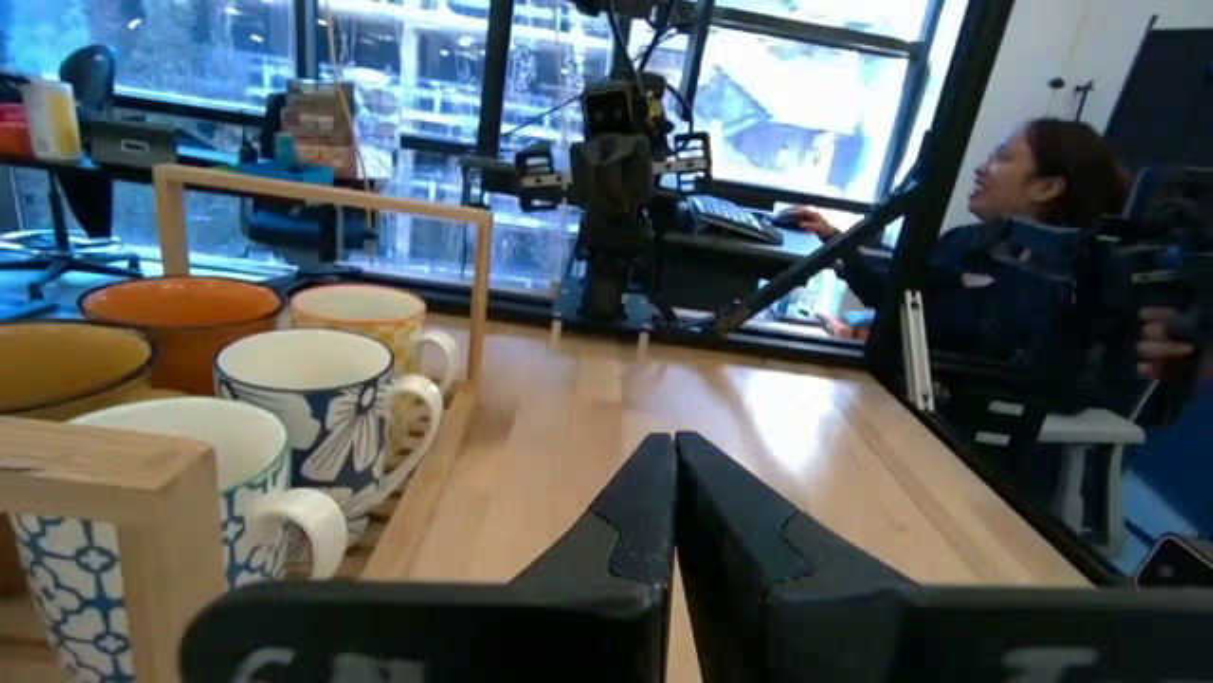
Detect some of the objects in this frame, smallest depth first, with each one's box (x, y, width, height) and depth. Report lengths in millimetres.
1. wooden rack: [0, 417, 226, 266]; 115 mm
2. blue floral white mug: [216, 328, 228, 217]; 287 mm
3. orange mug: [0, 321, 171, 275]; 331 mm
4. wooden rack: [0, 165, 493, 518]; 332 mm
5. yellow patterned mug: [290, 283, 169, 169]; 421 mm
6. orange mug: [80, 277, 204, 118]; 425 mm
7. cardboard box: [286, 80, 74, 34]; 2185 mm
8. cardboard box: [282, 106, 74, 38]; 2196 mm
9. cardboard box: [296, 140, 62, 40]; 2238 mm
10. black office chair: [0, 46, 142, 254]; 2727 mm

